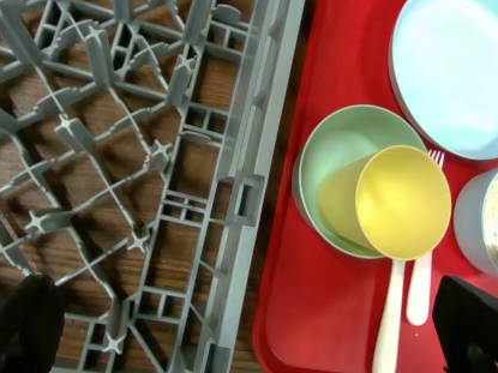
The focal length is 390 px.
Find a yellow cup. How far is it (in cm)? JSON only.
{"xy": [385, 194], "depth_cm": 32.0}
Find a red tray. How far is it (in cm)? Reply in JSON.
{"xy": [324, 288], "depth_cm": 33.2}
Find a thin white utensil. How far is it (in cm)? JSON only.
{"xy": [418, 305], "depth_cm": 34.6}
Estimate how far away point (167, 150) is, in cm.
28.5
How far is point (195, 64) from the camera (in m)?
0.309
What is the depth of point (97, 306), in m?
0.279
